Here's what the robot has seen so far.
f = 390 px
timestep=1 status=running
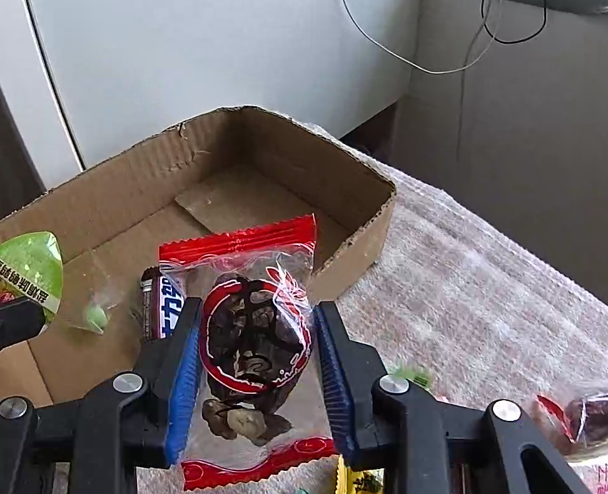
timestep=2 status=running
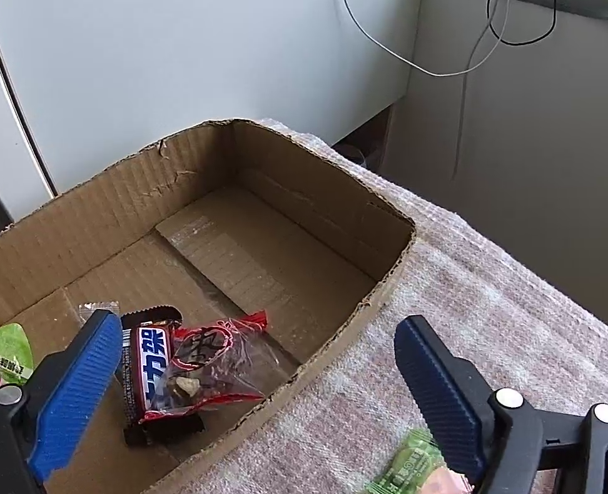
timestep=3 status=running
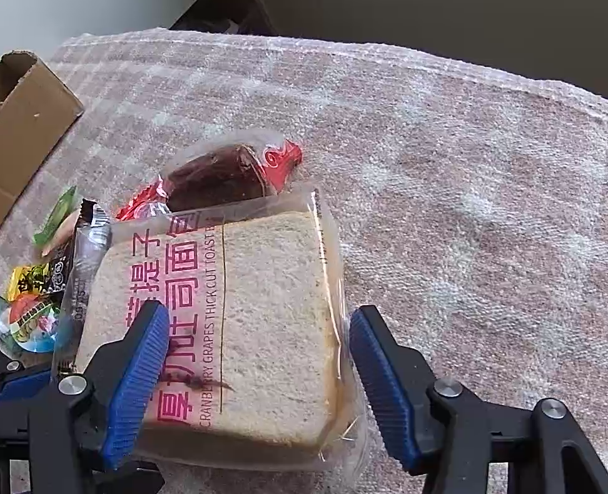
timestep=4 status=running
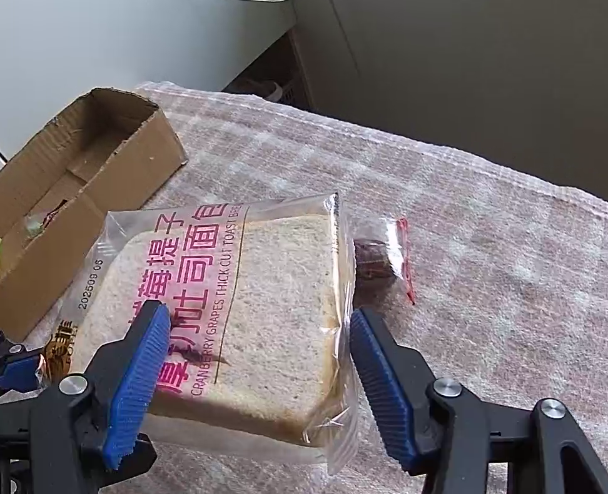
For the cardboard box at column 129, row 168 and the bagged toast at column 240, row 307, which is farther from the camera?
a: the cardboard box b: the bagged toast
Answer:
a
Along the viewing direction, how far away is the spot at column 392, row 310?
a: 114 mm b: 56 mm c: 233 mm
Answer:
c
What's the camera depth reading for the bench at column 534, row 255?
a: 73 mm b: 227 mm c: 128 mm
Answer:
b
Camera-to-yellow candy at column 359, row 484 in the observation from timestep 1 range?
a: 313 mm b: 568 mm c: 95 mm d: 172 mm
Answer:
d
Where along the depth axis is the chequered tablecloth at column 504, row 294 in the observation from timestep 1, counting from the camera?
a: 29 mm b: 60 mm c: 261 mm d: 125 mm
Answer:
c
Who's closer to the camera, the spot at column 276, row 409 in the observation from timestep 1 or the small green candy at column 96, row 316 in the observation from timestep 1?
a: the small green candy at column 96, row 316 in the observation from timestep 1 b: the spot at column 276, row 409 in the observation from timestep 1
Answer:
b
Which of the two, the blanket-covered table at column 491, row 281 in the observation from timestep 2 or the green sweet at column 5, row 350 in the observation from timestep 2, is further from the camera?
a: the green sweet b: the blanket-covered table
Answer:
b
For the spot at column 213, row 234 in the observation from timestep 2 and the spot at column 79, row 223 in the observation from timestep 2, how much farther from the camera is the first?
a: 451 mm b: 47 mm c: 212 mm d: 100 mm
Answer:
b
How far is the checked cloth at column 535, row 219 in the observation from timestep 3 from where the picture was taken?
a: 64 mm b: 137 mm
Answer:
b
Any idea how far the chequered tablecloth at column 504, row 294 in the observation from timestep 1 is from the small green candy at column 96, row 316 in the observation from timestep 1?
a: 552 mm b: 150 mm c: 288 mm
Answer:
c
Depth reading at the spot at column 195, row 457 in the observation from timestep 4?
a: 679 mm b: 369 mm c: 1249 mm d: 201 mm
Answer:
d
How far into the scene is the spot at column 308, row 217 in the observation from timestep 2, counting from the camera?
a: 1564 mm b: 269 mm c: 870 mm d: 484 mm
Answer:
b
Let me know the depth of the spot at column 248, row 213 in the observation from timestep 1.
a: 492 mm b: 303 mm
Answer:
b
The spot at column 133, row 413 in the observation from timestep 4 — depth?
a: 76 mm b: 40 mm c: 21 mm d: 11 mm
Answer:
a
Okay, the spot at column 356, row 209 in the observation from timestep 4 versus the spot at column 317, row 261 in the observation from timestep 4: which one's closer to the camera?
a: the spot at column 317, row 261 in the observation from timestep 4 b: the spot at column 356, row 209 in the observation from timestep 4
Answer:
a
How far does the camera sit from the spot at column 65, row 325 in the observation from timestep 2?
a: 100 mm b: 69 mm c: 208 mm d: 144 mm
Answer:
c
